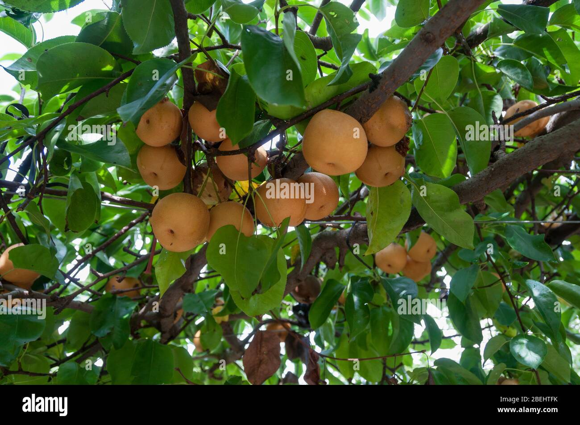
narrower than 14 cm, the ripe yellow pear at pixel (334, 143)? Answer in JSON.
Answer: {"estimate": true}
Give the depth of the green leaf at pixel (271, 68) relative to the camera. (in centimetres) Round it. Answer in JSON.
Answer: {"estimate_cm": 70}
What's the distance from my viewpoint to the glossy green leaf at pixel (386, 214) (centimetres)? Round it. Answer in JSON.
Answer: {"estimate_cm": 89}
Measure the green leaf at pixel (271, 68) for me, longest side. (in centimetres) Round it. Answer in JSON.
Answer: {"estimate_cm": 10}
